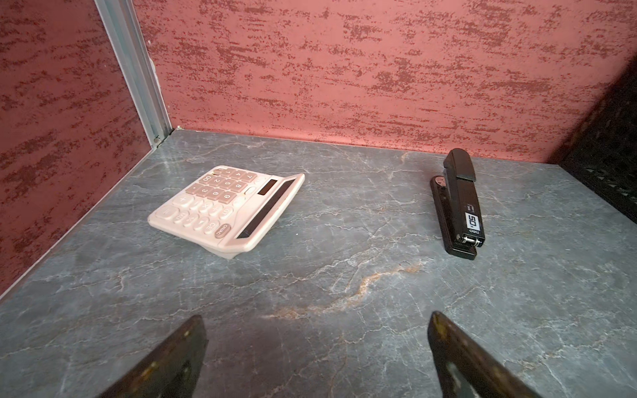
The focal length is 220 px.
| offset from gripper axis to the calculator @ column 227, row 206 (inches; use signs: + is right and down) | [-3.8, 1.3] |
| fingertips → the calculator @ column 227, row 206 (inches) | 7.3 |
